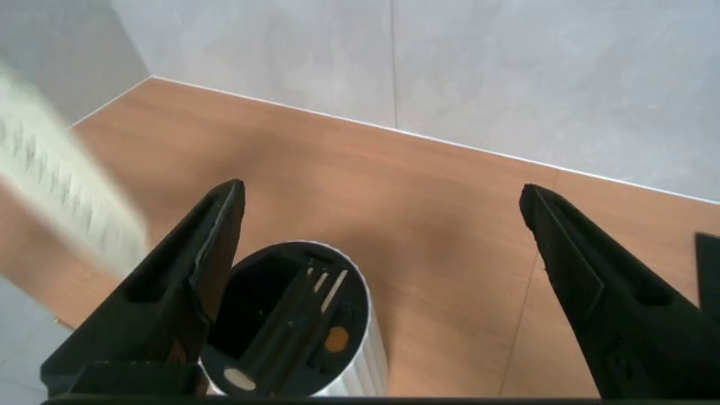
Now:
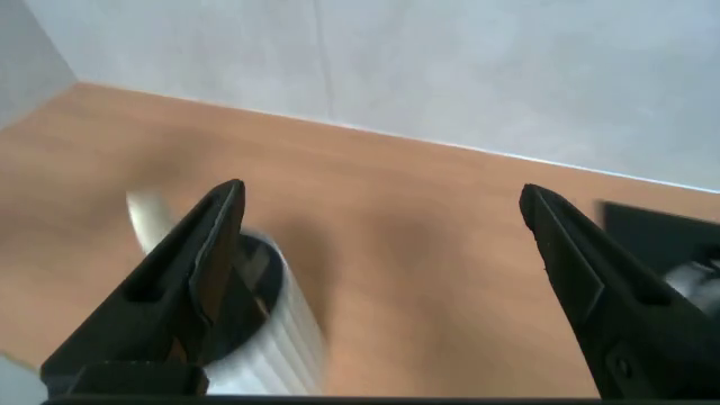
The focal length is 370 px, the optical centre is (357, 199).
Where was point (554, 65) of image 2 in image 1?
[653, 81]
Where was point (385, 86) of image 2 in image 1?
[457, 95]
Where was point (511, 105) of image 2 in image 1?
[596, 121]
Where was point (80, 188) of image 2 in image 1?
[155, 183]
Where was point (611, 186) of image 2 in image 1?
[709, 215]
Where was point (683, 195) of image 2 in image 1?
out of view
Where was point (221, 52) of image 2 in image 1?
[291, 55]
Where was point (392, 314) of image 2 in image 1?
[457, 337]
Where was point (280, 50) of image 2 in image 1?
[351, 55]
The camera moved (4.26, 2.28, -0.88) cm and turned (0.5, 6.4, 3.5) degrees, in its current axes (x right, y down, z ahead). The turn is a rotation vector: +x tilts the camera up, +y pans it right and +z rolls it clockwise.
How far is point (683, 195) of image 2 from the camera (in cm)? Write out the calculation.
Match in image 1: out of view, so can't triangulate
Estimated depth ≈ 62.6 cm
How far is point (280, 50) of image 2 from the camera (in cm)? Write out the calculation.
Match in image 1: (351, 55)
Lens distortion: small
Without the rotation = (351, 55) rotated by (-0.5, -6.4, -3.5) degrees = (301, 59)
Parallax in x = 301 - 280 = 21 px
Pixels from centre = 301 - 357 = -56 px
Depth = (focal length * move right - pixels from centre * move ahead) / parallax = (370 * 4.26 - (-56) * (-0.88)) / 21 = (1576.2 - 49.28) / 21 = 1526.92 / 21 = 72.7 cm
